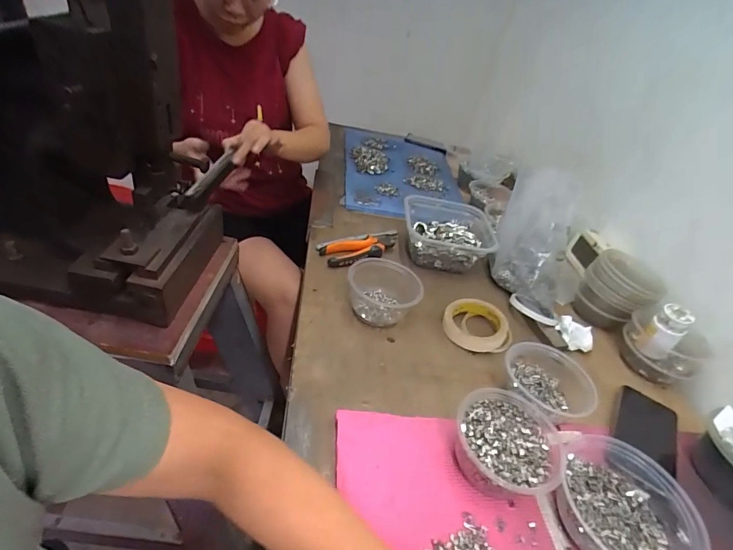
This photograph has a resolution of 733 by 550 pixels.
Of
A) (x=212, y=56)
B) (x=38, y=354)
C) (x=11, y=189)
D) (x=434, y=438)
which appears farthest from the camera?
(x=212, y=56)

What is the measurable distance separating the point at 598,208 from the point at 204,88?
822 mm

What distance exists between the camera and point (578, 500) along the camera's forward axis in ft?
1.28

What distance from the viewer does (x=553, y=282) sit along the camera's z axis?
2.404 feet

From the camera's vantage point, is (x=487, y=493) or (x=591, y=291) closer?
(x=487, y=493)

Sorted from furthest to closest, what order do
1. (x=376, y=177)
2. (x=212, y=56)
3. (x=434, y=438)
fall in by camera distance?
1. (x=376, y=177)
2. (x=212, y=56)
3. (x=434, y=438)

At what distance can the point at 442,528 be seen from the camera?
387 millimetres

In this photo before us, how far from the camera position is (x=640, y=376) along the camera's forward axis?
0.62m

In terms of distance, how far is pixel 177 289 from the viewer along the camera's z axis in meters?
0.58

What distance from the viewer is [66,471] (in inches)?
9.03

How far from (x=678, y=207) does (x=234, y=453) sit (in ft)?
2.86

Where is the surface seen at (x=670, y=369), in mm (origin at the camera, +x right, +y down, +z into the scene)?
(466, 145, 607)

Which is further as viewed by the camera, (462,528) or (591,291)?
(591,291)

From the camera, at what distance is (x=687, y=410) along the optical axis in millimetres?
595

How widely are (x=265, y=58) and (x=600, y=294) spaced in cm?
80.9

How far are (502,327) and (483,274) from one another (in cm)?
17.5

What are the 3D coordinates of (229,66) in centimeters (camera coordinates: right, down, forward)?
(-27.6, -42.0, 79.6)

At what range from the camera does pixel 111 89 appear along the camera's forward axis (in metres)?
0.44

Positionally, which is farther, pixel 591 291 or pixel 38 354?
pixel 591 291

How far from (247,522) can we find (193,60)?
2.525 ft

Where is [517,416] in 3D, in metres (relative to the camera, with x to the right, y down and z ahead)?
(0.171, 0.160, 0.448)

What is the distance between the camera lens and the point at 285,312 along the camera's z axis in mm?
845

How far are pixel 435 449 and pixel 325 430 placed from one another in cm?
12.9
